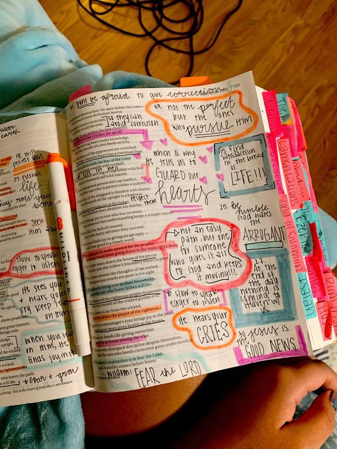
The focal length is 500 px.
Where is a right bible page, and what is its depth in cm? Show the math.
Location: (181, 235)
Opposite edges: (158, 88), (202, 372)
Span in pixels = √((202 - 158)² + (372 - 88)²) = 287 px
True span ≈ 19.9 cm
Distance from the camera = focal length · true span / span in pixels = 500 · 19.9 / 287 = 34.7 cm
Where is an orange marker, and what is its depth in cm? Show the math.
Location: (68, 249)
Opposite edges: (55, 153), (84, 354)
Span in pixels = √((84 - 55)² + (354 - 153)²) = 203 px
True span ≈ 14.1 cm
Distance from the camera = focal length · true span / span in pixels = 500 · 14.1 / 203 = 34.7 cm
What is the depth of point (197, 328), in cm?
34.1
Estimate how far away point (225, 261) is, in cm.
34.9
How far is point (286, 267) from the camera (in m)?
0.347
